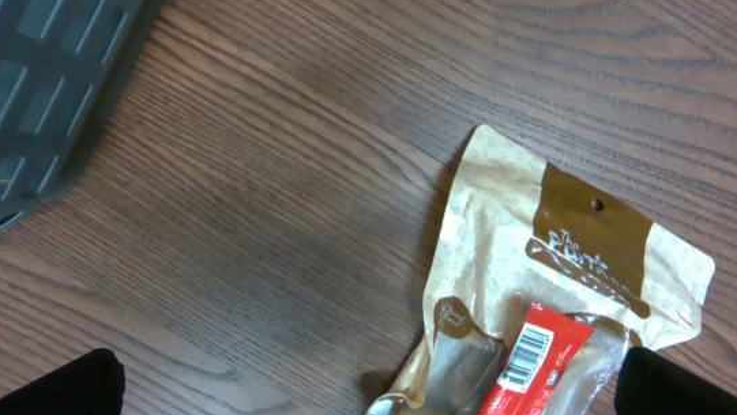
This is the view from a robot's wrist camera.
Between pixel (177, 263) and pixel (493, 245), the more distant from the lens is pixel (177, 263).
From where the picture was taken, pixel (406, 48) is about 24.2 cm away.
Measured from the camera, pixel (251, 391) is 25.5 cm away.
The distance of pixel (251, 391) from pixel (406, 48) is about 21.4 cm.
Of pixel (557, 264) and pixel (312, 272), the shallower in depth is pixel (557, 264).
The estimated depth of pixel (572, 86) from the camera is 24.4 cm.
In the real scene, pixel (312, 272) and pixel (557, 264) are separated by 12.8 cm, point to point.
